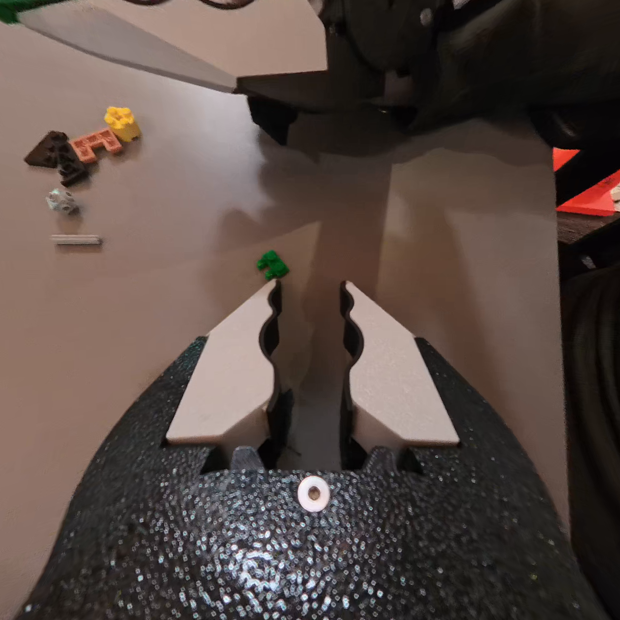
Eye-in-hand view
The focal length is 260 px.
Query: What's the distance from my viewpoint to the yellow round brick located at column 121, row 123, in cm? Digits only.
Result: 15.8
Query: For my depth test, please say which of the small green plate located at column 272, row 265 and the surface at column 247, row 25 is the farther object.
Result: small green plate located at column 272, row 265
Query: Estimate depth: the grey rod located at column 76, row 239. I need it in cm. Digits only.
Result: 14.5
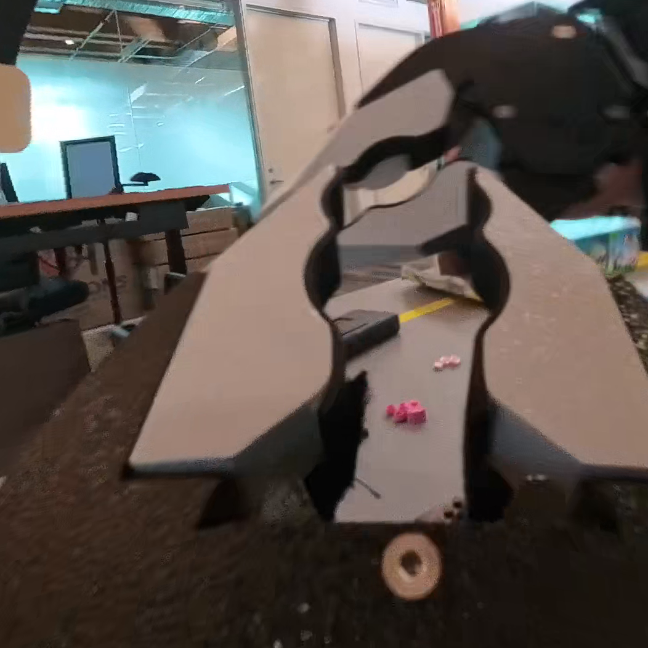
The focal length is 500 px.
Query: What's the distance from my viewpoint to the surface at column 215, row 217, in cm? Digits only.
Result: 408.8
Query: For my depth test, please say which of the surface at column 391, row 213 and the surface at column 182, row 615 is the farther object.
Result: surface at column 391, row 213
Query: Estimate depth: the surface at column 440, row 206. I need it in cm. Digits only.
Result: 18.3
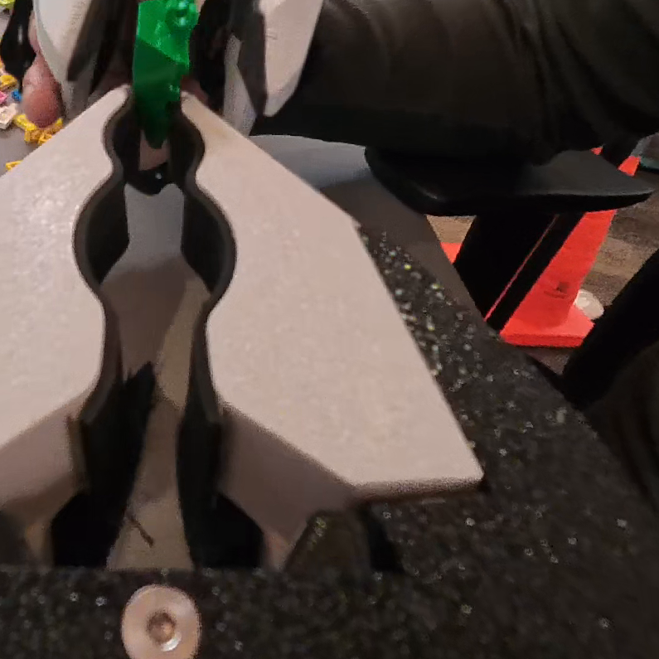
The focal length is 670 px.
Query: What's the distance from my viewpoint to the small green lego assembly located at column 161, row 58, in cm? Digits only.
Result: 11.0
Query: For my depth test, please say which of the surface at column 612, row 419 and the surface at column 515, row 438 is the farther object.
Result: surface at column 612, row 419
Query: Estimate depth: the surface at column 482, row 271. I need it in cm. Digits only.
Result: 56.7
